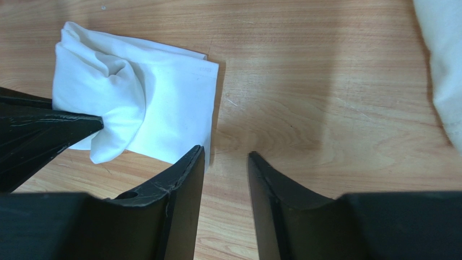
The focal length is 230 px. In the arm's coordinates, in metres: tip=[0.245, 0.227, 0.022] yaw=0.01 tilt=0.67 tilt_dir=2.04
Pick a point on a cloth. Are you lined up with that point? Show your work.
Cloth: pixel (137, 81)
Spot straight below the gripper: (231, 151)
Error right in the image ≈ -0.058 m
Error up in the image ≈ 0.047 m
Image right, in the arm's axes = (cos(yaw), sin(yaw)) = (cos(0.01), sin(0.01)) = (1.000, 0.010)
Image up, in the arm's axes = (-sin(yaw), cos(yaw)) = (-0.010, 1.000)
Move = error right × image right + error up × image up = -0.058 × (1.000, 0.010) + 0.047 × (-0.010, 1.000) = (-0.058, 0.046) m
Goal = tip + move = (0.245, 0.227) + (-0.058, 0.046) = (0.187, 0.273) m
Length of the move = √((-0.058)² + 0.046²) = 0.074 m
Lined up (within 0.02 m)? 0.074 ≥ 0.02, so no
